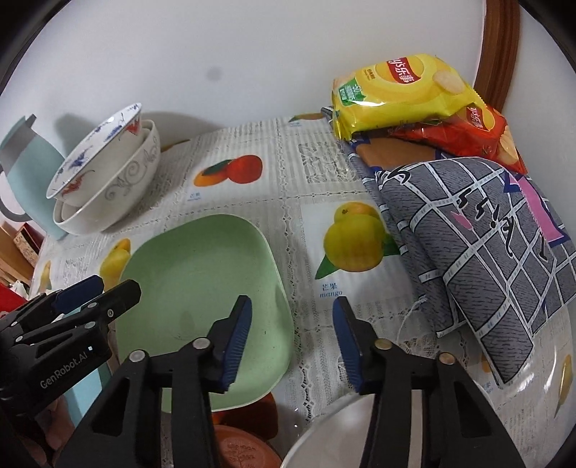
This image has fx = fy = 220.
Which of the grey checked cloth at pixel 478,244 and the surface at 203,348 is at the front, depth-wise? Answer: surface at 203,348
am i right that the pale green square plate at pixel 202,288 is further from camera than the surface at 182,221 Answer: no
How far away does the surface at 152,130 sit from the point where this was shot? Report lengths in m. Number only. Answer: 0.205
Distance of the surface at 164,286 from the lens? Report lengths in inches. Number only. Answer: 6.7
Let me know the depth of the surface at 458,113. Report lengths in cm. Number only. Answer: 18.6
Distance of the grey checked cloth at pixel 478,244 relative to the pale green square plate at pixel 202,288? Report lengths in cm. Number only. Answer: 21.9
